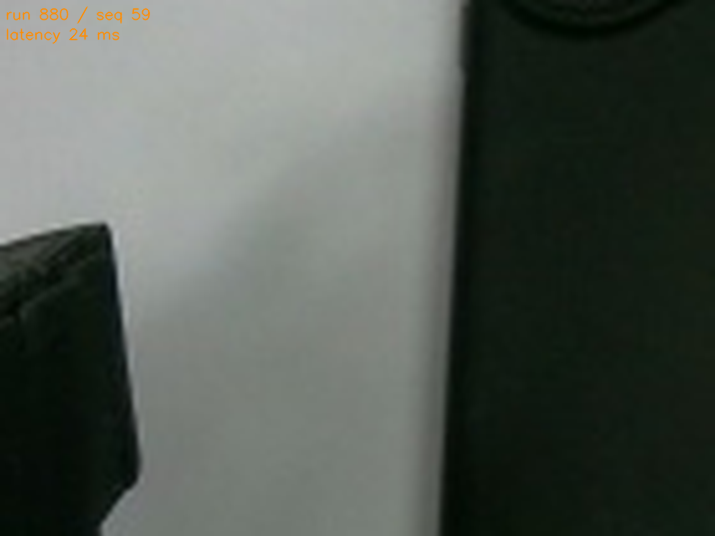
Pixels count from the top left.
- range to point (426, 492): 14.1cm.
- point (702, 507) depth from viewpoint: 12.3cm.
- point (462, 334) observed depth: 13.8cm.
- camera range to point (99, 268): 9.3cm.
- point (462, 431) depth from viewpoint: 13.4cm.
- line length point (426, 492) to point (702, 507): 3.5cm.
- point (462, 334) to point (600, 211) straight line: 2.3cm.
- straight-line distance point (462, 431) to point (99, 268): 5.6cm.
